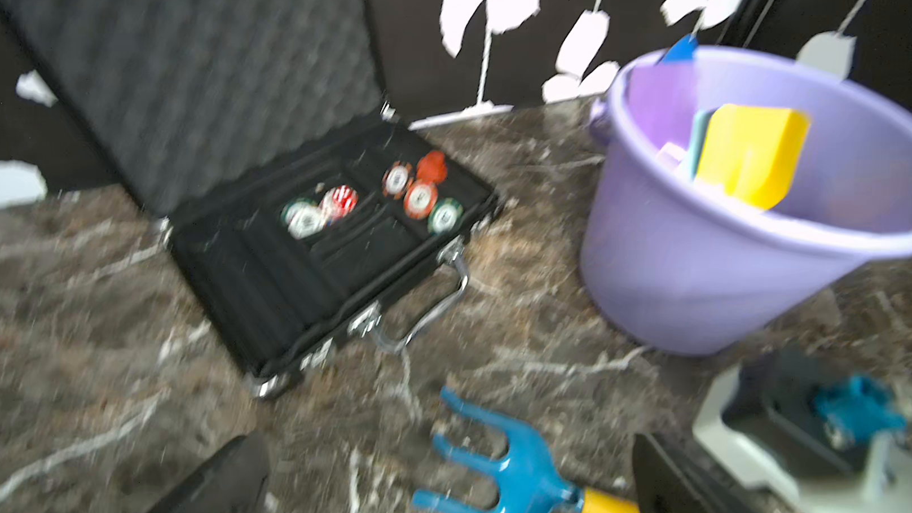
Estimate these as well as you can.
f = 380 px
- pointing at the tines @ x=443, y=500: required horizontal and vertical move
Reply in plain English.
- That's 0.1 inches left and 7.4 inches down.
